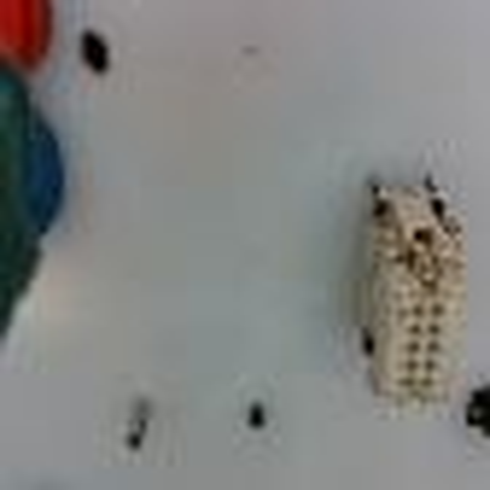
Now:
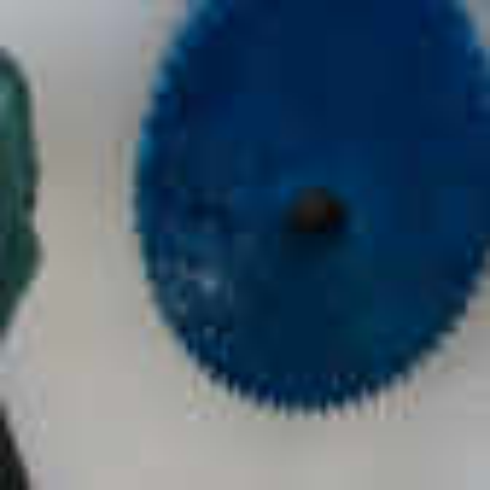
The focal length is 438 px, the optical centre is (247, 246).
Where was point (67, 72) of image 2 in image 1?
out of view
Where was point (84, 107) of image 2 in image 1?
out of view
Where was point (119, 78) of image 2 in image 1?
out of view
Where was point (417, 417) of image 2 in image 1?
out of view
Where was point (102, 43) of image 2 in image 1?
out of view
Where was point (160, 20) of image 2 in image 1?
out of view
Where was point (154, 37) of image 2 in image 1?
out of view
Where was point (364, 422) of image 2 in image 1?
out of view
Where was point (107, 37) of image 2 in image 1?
out of view
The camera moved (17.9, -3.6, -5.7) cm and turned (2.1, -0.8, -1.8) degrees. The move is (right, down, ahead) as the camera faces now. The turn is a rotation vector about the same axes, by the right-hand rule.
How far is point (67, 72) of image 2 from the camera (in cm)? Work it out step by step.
Same point in image 1: out of view, so can't triangulate
Estimated depth ≈ 25.7 cm
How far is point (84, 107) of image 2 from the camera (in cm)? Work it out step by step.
Same point in image 1: out of view, so can't triangulate
Estimated depth ≈ 26.4 cm
